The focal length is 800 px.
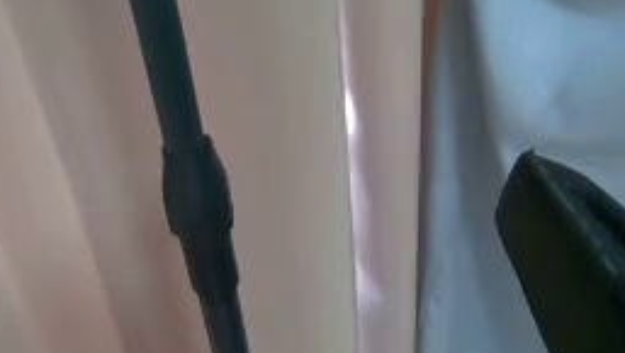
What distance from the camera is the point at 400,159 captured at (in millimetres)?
580

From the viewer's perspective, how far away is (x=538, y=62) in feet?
1.73

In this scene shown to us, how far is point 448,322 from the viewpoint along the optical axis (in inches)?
28.98

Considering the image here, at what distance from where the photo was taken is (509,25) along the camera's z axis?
0.52 m
